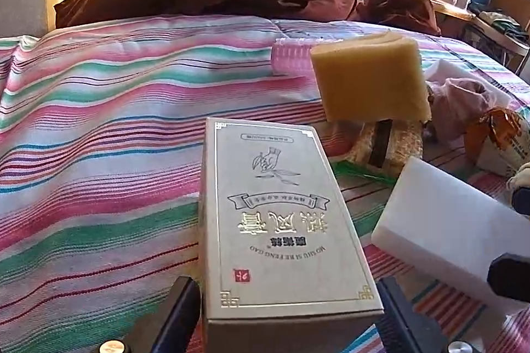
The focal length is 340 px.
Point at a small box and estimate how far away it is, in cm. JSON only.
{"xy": [287, 282], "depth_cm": 9.1}
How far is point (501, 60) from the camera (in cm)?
158.1
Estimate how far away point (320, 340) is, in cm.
9.7
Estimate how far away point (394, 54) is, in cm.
19.4
